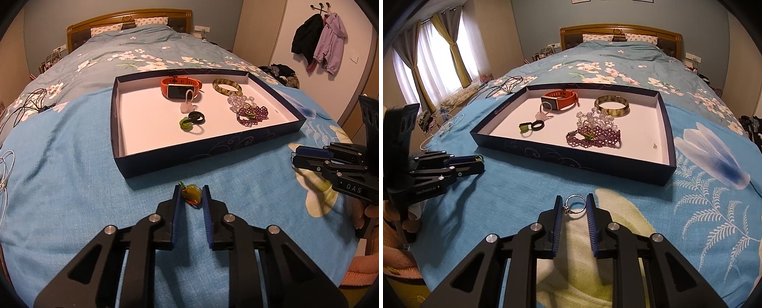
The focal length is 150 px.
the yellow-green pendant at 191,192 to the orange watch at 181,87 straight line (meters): 0.162
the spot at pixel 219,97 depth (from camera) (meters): 0.248
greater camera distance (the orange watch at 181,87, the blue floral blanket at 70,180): orange watch
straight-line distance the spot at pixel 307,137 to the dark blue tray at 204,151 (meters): 0.224
